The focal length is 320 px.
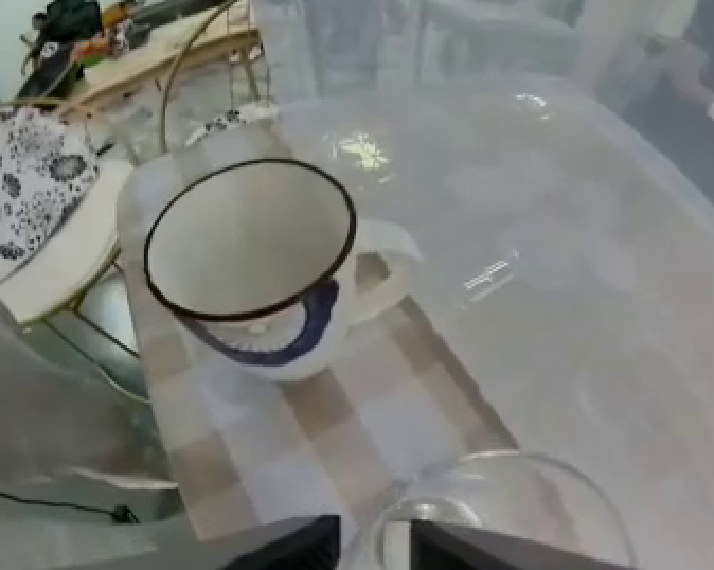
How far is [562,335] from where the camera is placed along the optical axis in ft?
0.618

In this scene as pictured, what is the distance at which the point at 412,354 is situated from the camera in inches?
7.13

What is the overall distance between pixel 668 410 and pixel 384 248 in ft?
0.749

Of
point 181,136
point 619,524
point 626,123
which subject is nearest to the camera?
point 619,524

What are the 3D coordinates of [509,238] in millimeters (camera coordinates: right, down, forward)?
(115, -39, 235)

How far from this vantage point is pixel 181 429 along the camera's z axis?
15.4 centimetres

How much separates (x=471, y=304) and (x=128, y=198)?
0.996 feet

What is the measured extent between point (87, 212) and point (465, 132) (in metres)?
0.691

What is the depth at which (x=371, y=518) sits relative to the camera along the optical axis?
13.0cm

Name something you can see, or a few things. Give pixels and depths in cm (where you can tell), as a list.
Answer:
- glass cup [530, 503]
- checked cloth [418, 388]: 16.9 cm

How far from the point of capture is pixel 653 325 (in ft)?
0.638

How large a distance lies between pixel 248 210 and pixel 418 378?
0.123 metres

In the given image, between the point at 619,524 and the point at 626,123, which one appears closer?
the point at 619,524

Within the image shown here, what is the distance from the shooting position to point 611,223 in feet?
0.831

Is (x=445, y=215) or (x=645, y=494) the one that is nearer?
(x=645, y=494)

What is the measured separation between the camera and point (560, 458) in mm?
144

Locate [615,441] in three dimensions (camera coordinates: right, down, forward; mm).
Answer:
(162, 88, 147)

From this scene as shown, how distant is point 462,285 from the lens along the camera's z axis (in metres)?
0.209
